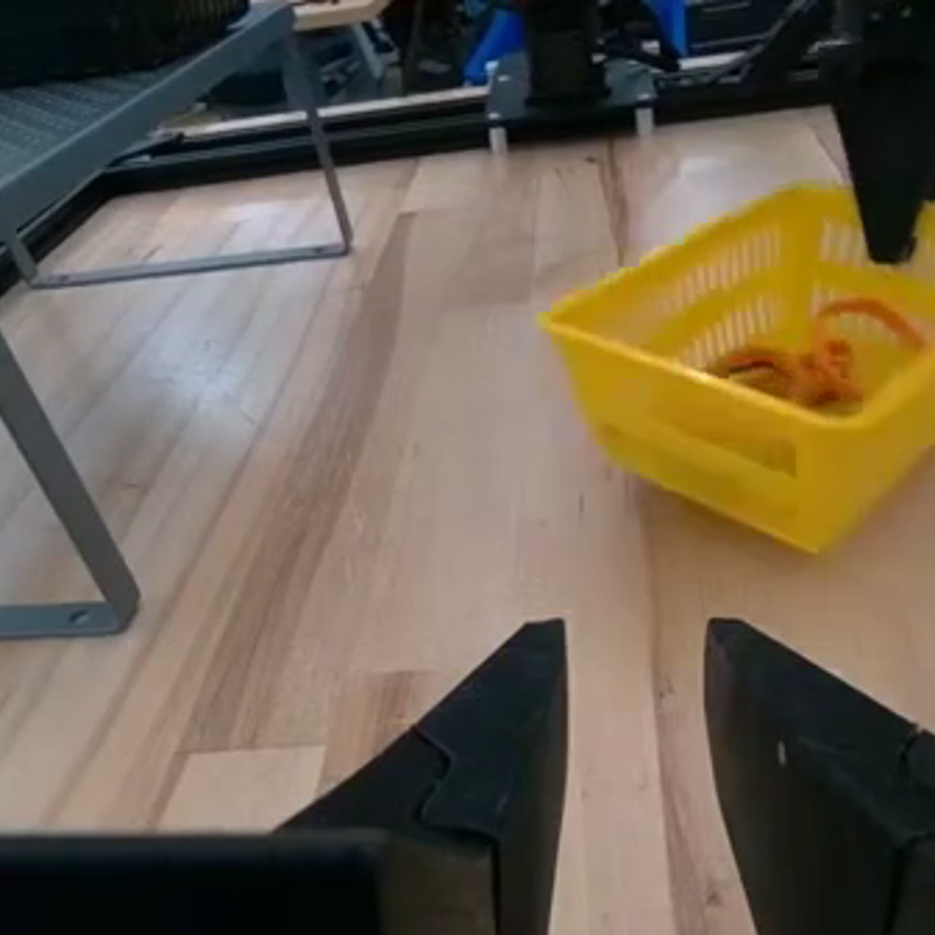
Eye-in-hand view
> How far must you still advance to be level with the yellow tray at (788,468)? Measure in cm.
15.4
> For alignment with the yellow tray, would you move the gripper left or right?
right
